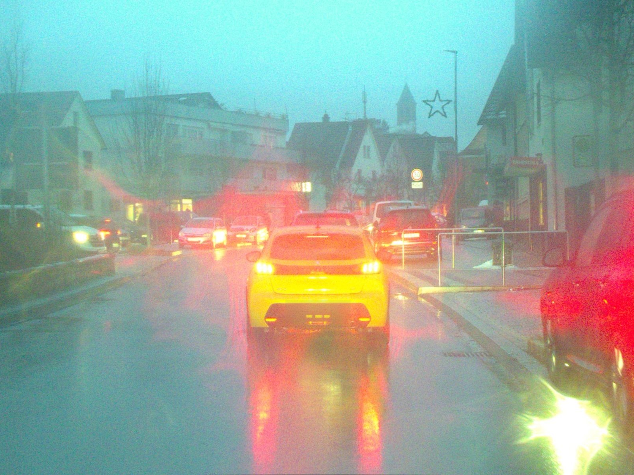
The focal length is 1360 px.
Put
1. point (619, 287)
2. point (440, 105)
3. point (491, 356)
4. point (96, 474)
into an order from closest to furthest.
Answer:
point (96, 474) < point (619, 287) < point (491, 356) < point (440, 105)

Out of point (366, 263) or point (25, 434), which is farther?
point (366, 263)

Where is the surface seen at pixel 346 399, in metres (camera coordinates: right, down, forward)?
(0.33, 1.82, 15.35)

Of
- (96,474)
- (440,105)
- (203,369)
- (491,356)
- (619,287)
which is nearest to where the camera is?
(96,474)

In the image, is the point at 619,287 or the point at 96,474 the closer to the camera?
the point at 96,474

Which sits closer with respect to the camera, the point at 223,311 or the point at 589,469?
the point at 589,469

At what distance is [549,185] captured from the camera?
146 feet

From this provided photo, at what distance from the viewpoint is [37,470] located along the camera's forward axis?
26.4ft

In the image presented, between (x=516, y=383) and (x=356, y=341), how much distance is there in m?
3.24

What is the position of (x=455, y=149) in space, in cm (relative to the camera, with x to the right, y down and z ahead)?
(701, -443, 6849)

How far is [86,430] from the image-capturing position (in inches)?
380

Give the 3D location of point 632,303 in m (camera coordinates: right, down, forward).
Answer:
(2.07, 0.43, 8.95)

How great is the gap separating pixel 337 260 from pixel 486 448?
6.50 m

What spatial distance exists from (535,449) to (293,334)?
263 inches

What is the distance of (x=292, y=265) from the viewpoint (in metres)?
15.5

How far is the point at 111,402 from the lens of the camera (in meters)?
11.1

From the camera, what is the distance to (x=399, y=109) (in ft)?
225

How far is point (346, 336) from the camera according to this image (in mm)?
15354

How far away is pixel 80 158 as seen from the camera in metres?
38.2

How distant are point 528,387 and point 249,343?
4.17m

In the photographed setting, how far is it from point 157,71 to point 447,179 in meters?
19.4

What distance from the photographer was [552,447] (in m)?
9.07

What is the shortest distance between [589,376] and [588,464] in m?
3.34
